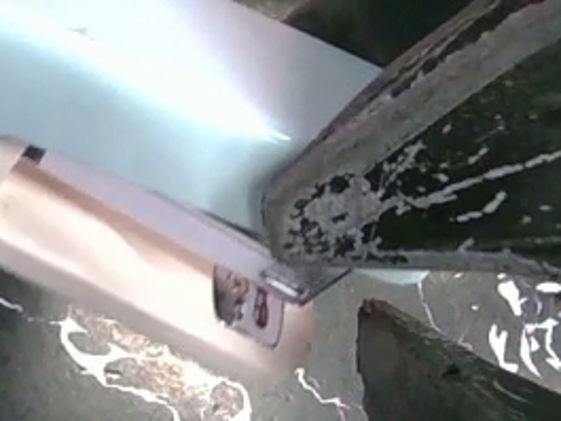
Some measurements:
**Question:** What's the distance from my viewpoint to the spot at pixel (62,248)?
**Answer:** 114 mm

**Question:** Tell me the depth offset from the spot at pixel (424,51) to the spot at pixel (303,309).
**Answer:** 41 mm

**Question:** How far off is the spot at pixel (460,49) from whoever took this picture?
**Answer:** 90 mm

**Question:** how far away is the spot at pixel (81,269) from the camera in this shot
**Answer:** 116 mm

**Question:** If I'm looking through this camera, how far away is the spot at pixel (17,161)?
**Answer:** 109 mm

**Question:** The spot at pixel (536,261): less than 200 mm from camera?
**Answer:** yes

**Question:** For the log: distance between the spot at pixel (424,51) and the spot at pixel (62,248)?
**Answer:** 55 mm

